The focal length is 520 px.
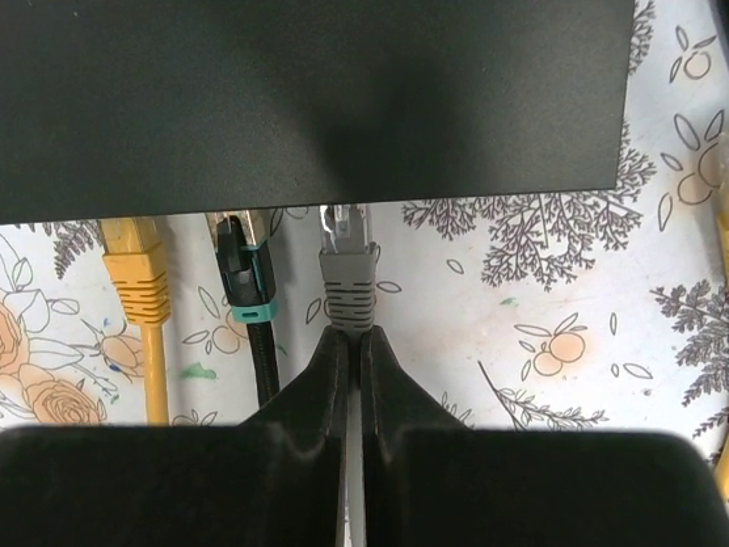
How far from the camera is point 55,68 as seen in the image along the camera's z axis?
0.340 feet

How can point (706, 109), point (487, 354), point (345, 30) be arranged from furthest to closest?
point (487, 354) → point (706, 109) → point (345, 30)

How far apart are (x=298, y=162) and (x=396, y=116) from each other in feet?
0.07

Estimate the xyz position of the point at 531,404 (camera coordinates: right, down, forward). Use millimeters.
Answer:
(51, 40, 157)

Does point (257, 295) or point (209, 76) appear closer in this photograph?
point (209, 76)

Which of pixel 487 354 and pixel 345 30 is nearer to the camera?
pixel 345 30

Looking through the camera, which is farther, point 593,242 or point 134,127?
point 593,242

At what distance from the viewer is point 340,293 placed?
128 mm

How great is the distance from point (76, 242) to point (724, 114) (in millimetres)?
174

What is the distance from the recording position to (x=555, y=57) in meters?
0.09

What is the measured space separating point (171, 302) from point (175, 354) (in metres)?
0.02

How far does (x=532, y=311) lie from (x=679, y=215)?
4.4cm

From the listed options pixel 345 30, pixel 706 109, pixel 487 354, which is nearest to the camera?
pixel 345 30

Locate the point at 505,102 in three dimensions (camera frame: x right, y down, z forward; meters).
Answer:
(0.027, -0.033, 0.098)

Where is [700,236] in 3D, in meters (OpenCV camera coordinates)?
(0.085, -0.009, 0.130)

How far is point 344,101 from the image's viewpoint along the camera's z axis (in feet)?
0.33

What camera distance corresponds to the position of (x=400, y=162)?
10.5cm

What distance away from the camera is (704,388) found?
148 millimetres

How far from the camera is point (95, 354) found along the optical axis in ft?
0.56

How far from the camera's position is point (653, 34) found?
0.368 ft

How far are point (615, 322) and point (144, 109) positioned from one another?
0.13 meters

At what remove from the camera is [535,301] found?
143 millimetres

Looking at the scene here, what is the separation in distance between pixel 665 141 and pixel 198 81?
0.349 ft
